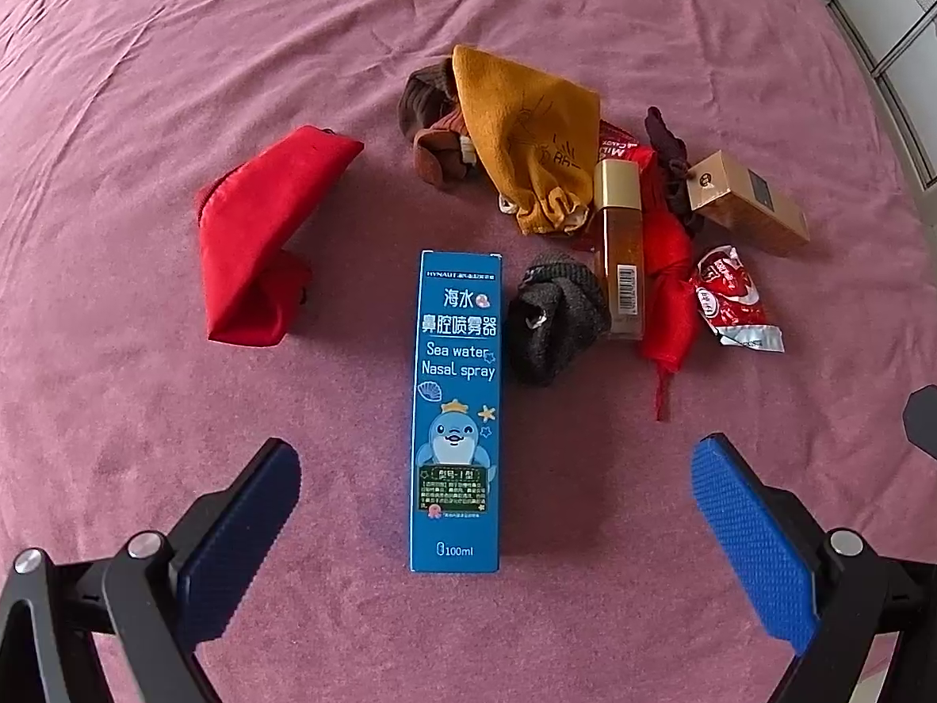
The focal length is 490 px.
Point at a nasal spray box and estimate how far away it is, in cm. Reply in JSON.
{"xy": [456, 440], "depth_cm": 24.3}
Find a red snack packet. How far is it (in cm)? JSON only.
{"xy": [724, 289], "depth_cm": 31.1}
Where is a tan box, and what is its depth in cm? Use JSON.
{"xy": [724, 189], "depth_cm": 29.5}
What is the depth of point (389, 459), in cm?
27.6
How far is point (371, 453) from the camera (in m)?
0.275
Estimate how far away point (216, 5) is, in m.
0.381
